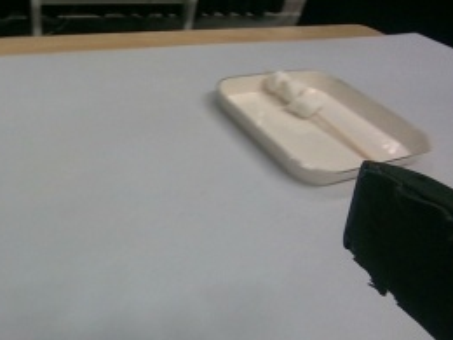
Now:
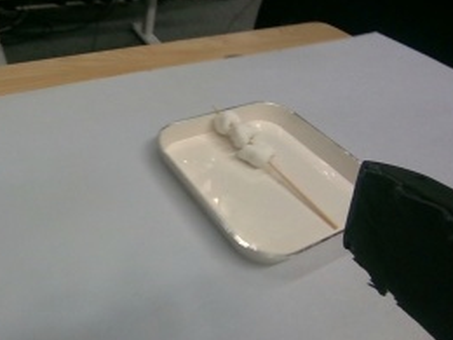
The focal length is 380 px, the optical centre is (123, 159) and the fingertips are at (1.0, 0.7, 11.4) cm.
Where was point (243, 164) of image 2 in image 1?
[291, 115]
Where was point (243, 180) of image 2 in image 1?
[292, 128]
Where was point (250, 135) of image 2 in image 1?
[300, 89]
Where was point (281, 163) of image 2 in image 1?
[328, 115]
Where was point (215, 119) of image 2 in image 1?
[266, 79]
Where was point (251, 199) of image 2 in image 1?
[301, 140]
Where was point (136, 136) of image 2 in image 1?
[192, 90]
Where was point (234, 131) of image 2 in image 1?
[284, 87]
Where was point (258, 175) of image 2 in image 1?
[306, 124]
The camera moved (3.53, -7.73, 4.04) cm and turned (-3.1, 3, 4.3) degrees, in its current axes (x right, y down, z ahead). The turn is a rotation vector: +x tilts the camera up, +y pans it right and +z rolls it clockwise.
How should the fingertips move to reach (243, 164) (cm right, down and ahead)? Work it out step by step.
Match in image 1: (291, 115)
Lens distortion: small
Without the rotation = (291, 115) rotated by (3.1, -3, -4.3) degrees = (265, 84)
Parallax in y = 84 − 164 = -80 px
Pixels from centre = 84 − 159 = -75 px
Depth = (focal length × move down − pixels from centre × move ahead) / parallax = (380 × (-7.73) − (-75) × 4.04) / (-80) = (-2937.4 − (-303)) / (-80) = -2634.4 / (-80) = 32.9 cm
Right of the camera = (x − centre x) × depth / focal length = (243 − 123) × 32.9 / 380 = 10.4 cm
Down from the camera = (y − centre y) × depth / focal length = (164 − 159) × 32.9 / 380 = 0.4 cm
Offset = (right, down, depth) − fingertips = (10.4, 0.4, 32.9) − (1.0, 0.7, 11.4) = (9.4, -0.3, 21.5) cm
Is that point where the fingertips would close? no
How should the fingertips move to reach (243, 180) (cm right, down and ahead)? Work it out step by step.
Match in image 1: (292, 128)
Lens distortion: small
Without the rotation = (292, 128) rotated by (3.1, -3, -4.3) degrees = (266, 96)
Parallax in y = 96 − 180 = -84 px
Pixels from centre = 96 − 159 = -63 px
Depth = (focal length × move down − pixels from centre × move ahead) / parallax = (380 × (-7.73) − (-63) × 4.04) / (-84) = (-2937.4 − (-254.52)) / (-84) = -2682.88 / (-84) = 31.9 cm
Right of the camera = (x − centre x) × depth / focal length = (243 − 123) × 31.9 / 380 = 10.1 cm
Down from the camera = (y − centre y) × depth / focal length = (180 − 159) × 31.9 / 380 = 1.8 cm
Offset = (right, down, depth) − fingertips = (10.1, 1.8, 31.9) − (1.0, 0.7, 11.4) = (9.1, 1.1, 20.5) cm
Is that point where the fingertips would close? no
